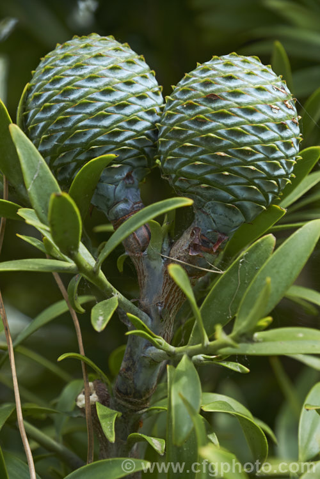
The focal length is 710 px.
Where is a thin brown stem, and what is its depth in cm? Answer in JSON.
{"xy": [83, 368], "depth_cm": 35.6}
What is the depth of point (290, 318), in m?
0.448
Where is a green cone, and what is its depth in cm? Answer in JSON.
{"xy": [94, 112], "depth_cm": 32.2}
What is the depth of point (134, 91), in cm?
32.8
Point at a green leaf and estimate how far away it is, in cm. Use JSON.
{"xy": [232, 287], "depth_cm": 31.3}
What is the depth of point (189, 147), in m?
0.315
